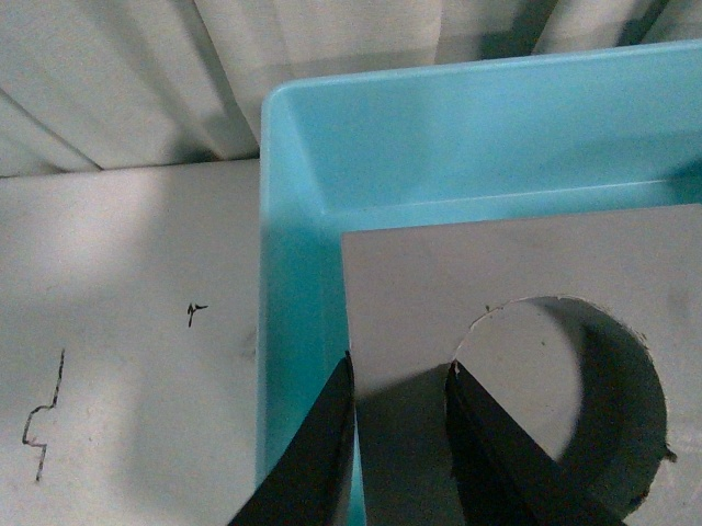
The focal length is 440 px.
Of the spot at pixel (167,475) and the spot at pixel (576,265), the one farther from the camera is the spot at pixel (167,475).
In the real scene, the spot at pixel (157,132) and the spot at pixel (420,393) are separated by 257 millimeters, point to point.
In camera coordinates, the spot at pixel (420,393) has a depth of 95 millimeters.
The spot at pixel (307,106) sits 209 millimeters from the camera.
As the crow flies, the spot at pixel (307,106) to the spot at pixel (204,262) is 128 millimeters.
The distance between the lens and the spot at pixel (157,132) is 278 millimeters.
By my estimate, the spot at pixel (204,262) is 283 millimeters from the camera.
The spot at pixel (120,384) is at a depth of 254 millimeters.
